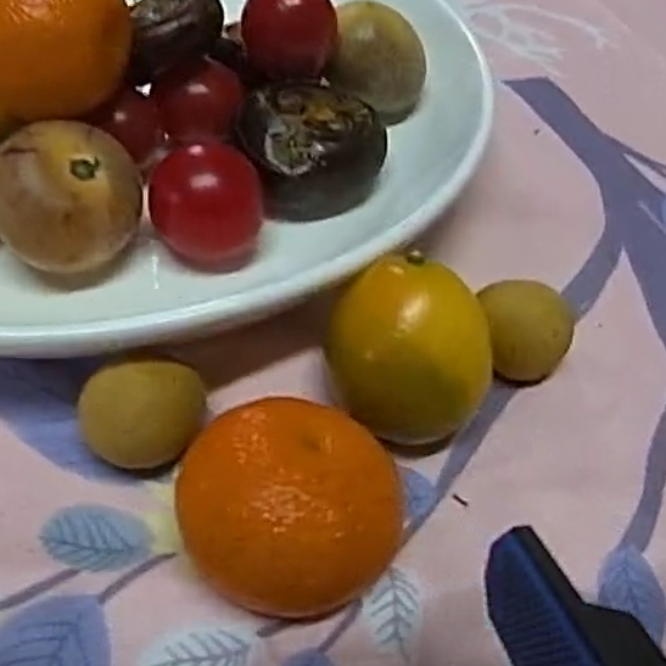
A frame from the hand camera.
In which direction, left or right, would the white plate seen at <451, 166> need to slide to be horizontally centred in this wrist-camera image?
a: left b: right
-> a
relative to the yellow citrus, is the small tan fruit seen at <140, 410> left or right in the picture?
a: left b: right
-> a
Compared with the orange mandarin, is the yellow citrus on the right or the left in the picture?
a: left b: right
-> b
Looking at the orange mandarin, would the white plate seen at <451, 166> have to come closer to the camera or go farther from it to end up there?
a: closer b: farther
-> a
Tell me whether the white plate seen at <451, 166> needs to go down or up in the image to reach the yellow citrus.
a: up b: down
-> b
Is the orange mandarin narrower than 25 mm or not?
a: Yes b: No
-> b
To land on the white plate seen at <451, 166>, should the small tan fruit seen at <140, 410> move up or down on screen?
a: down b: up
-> b
